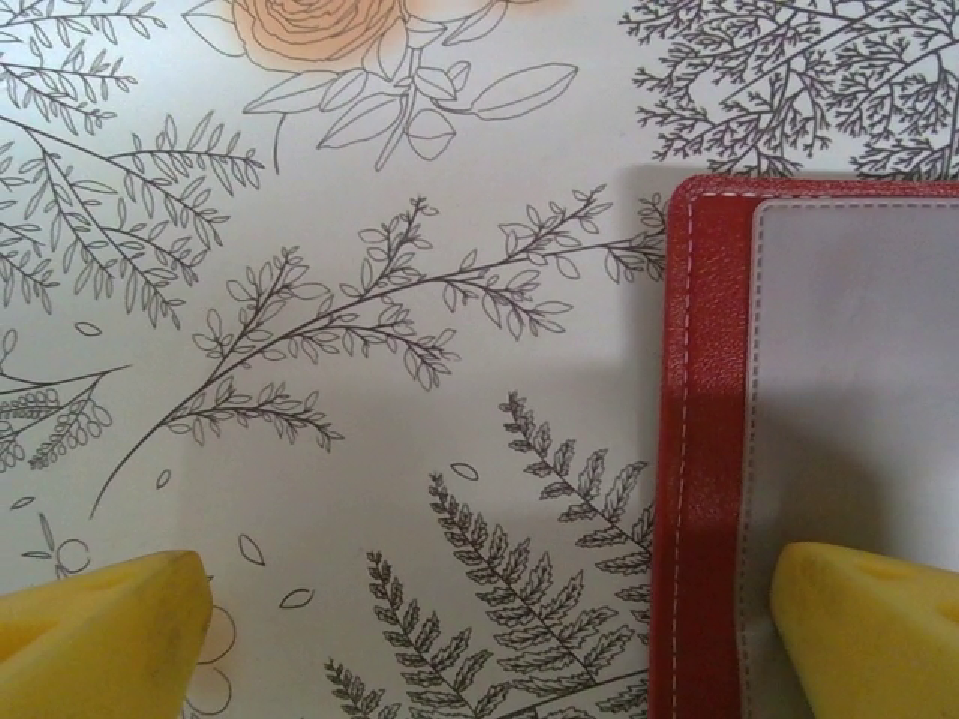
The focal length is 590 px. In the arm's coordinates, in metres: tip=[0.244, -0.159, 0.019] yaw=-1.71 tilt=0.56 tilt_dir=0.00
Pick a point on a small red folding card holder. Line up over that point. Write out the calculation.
Small red folding card holder: pixel (705, 677)
Spot straight below the gripper: (499, 560)
Gap right in the image ~ 0.034 m
Gap up in the image ~ -0.018 m
Image right, in the arm's axes = (cos(yaw), sin(yaw)) = (cos(-1.71), sin(-1.71)) = (-0.139, -0.990)
Image up, in the arm's axes = (-sin(yaw), cos(yaw)) = (0.990, -0.139)
Move = gap right * image right + gap up * image up = 0.034 * (-0.139, -0.990) + (-0.018) * (0.990, -0.139) = (-0.023, -0.031) m
Target = tip + move = (0.244, -0.159) + (-0.023, -0.031) = (0.221, -0.190) m
Length of the move = sqrt((-0.023)**2 + (-0.031)**2) = 0.039 m
Lined up before moving (within 0.02 m)? 0.039 >= 0.02, so no
